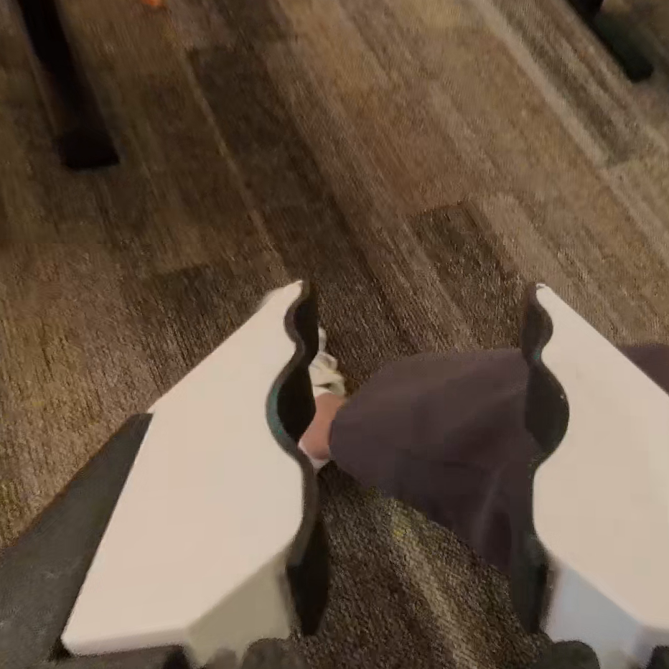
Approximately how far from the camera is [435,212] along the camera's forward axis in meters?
1.11

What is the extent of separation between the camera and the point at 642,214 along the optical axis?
118.4 centimetres

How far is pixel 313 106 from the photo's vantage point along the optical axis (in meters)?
1.21

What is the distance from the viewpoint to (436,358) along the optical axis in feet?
1.49

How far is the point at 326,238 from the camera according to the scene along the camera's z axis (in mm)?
1050

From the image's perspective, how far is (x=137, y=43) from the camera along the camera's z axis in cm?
121.9

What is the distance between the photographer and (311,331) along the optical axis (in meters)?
0.12

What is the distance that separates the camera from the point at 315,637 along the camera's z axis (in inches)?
28.96

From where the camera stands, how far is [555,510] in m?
0.07
